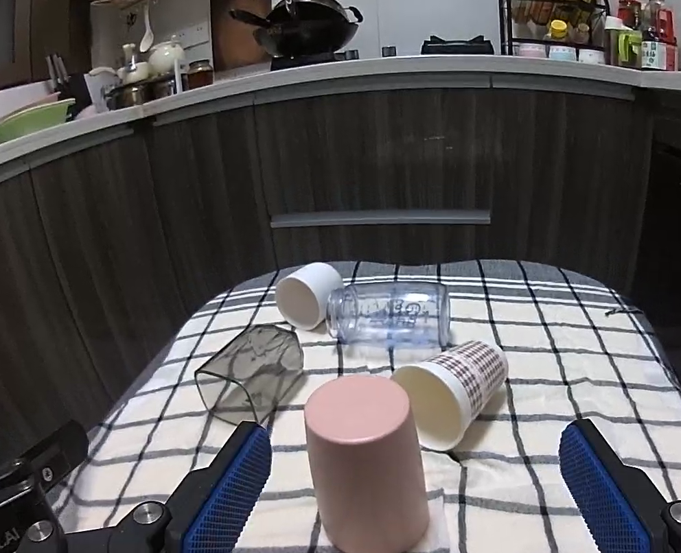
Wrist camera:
The distance between the lens and the point at (490, 12) is 1227 millimeters.
The depth at the point at (664, 468) is 229 millimeters.
From the lens, the point at (401, 46) is about 1367 millimeters away.
The direct distance between the point at (237, 277) and the point at (348, 433) works out to 1125 millimeters.
